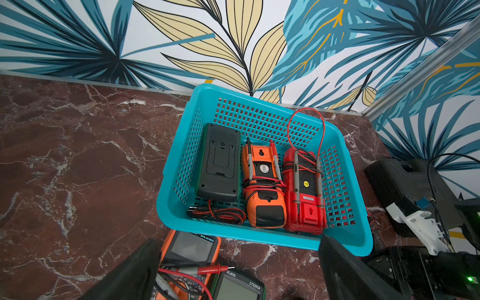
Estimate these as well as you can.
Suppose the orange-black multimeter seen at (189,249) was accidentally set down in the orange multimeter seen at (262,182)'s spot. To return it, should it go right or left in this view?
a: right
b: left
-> b
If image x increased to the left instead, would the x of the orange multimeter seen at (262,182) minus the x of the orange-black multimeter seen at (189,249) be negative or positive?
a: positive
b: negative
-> b
